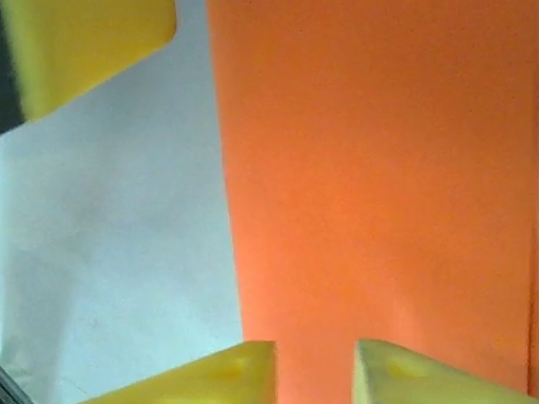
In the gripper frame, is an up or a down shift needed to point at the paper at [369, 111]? Move the gripper up.
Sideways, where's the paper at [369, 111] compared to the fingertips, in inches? Close to 0.5 inches right.
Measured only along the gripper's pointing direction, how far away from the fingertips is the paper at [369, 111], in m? Still 0.067 meters.
